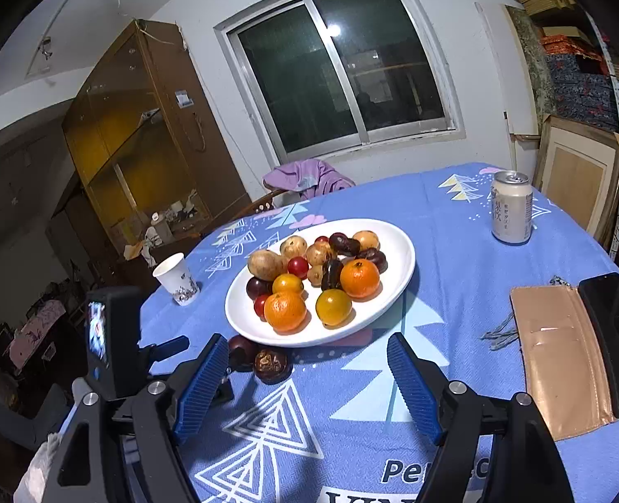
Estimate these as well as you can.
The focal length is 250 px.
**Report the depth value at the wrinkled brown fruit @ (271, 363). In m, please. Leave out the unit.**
0.23

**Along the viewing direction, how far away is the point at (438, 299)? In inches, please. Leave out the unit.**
10

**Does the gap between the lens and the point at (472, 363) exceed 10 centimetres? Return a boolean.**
true

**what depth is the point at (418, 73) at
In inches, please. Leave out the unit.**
43

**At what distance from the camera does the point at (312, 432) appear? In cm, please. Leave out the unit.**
17

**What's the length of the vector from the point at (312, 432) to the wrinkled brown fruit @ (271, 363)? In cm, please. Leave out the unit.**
8

